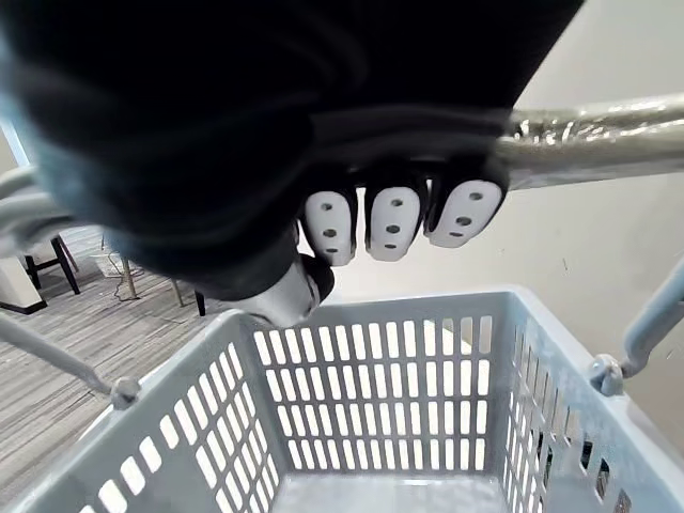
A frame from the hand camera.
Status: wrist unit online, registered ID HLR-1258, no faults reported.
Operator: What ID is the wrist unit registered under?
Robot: The wrist unit's registered ID is HLR-1258.
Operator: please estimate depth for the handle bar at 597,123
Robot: 10.4 centimetres
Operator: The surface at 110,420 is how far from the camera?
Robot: 19.6 centimetres
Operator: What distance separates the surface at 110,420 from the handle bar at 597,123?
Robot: 27.7 centimetres
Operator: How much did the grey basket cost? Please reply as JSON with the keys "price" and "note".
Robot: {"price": null, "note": "The photo can't show what the basket cost."}
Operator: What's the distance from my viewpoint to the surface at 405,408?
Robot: 32.2 centimetres
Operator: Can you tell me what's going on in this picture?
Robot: A dark gripper with pale fingertips hovers over a grey slatted basket indoors. A shiny, wrapped-looking bar runs off to the right in front of a pale wall. Furniture legs stand on a grey, streaky floor in the background on the left.
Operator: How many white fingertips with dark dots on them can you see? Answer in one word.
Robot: Three
